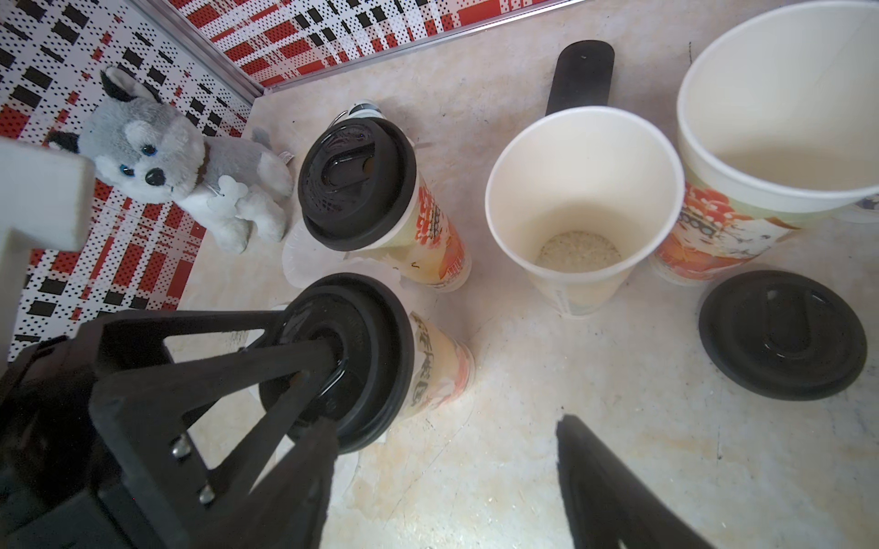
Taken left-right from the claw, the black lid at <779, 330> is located 24 centimetres right.
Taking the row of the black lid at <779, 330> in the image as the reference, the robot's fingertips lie below it.
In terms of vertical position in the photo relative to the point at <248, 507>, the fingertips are further up.
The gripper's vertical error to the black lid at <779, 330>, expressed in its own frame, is 5 centimetres down.
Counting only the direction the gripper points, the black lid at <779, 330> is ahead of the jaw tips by 12 centimetres.
